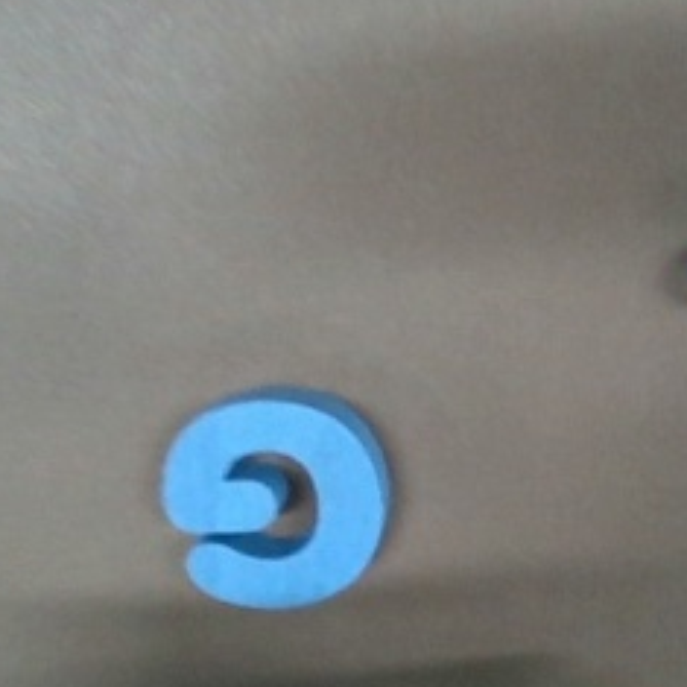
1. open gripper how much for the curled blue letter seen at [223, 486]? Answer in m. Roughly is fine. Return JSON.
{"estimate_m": 0.03}
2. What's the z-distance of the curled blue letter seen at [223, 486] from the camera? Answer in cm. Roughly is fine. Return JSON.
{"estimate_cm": 16}
